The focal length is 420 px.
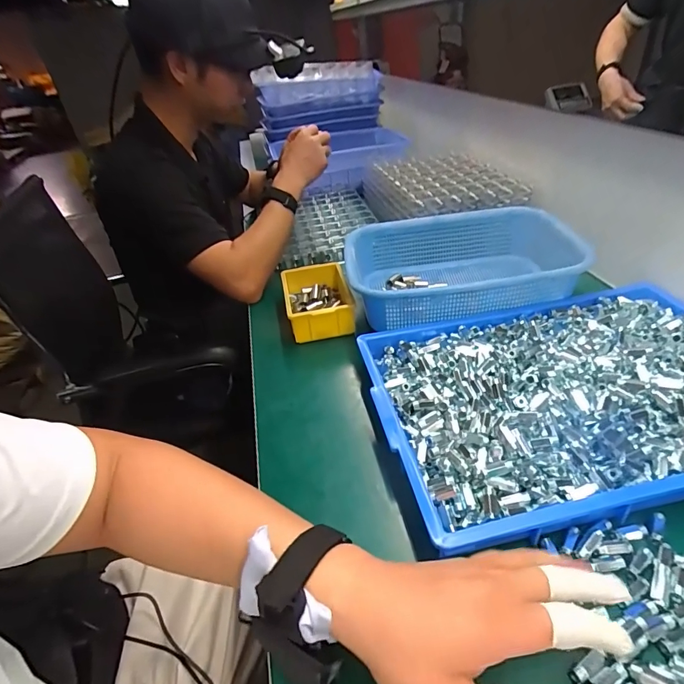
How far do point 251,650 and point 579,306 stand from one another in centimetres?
58.8

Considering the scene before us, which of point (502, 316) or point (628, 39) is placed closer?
point (502, 316)

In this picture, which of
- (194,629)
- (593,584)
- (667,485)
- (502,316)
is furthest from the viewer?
(502,316)

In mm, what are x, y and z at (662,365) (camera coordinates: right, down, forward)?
(339, 24, 448)

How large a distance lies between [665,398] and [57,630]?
59.6cm

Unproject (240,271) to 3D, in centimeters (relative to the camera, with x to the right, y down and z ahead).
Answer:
(-16.6, -11.6, 69.3)

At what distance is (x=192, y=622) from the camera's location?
1.510ft

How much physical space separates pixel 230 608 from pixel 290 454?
7.27 inches

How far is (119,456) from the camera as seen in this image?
1.084ft

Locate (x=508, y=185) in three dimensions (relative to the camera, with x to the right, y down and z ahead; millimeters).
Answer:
(317, -298, 805)

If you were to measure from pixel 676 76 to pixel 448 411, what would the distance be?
4.576 ft

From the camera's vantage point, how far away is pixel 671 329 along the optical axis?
51.4 cm

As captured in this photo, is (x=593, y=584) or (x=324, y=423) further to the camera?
(x=324, y=423)

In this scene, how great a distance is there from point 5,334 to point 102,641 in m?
1.721

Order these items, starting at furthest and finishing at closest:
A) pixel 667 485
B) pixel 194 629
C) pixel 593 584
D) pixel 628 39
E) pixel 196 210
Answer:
pixel 628 39 > pixel 196 210 > pixel 194 629 > pixel 667 485 > pixel 593 584

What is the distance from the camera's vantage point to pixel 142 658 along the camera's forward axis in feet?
1.332

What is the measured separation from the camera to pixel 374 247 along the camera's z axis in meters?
0.751

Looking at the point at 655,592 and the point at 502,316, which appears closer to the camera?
the point at 655,592

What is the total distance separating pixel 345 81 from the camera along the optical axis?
48.54 inches

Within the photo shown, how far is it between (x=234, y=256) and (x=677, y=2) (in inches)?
56.91

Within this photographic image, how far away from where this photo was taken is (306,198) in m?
1.074

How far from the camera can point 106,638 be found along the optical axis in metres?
0.389

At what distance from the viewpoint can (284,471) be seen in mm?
450
